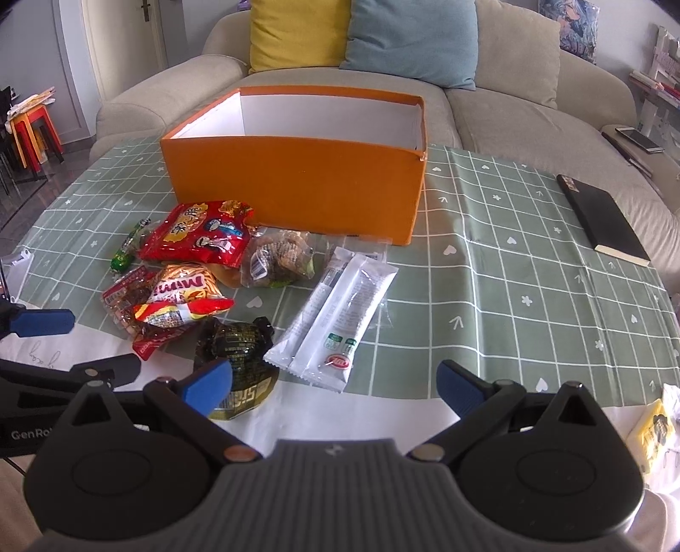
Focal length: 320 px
(1) Which one is closer up, point <373, 15> or point <294, 205>?
Solution: Should be point <294, 205>.
(2) I'd like to know the distance between point <294, 205> and point <197, 314>. (in cm)
Solution: roughly 15.4 cm
(3) Compute the norm of the vector from point <422, 410> to point <314, 120>. (in cm)
Solution: Just about 42.9 cm.
(4) From this vantage point, how far off is point <261, 381> (cm)?
Solution: Its depth is about 22.3 cm.
(5) How far is point <77, 202> from me, looking through this camera (cm)?
Solution: I'd say 43.1 cm.
(6) How do point <197, 314> and point <314, 120> compare, which is closer to the camera?
Solution: Should be point <197, 314>.
(7) Estimate the distance from the camera to point <422, 410>. (in cm)
Solution: Approximately 22.4 cm.
(8) Tell me how far it is between point <77, 202> and point <261, 381>. (in cm)
Solution: Roughly 52.4 cm in a straight line.
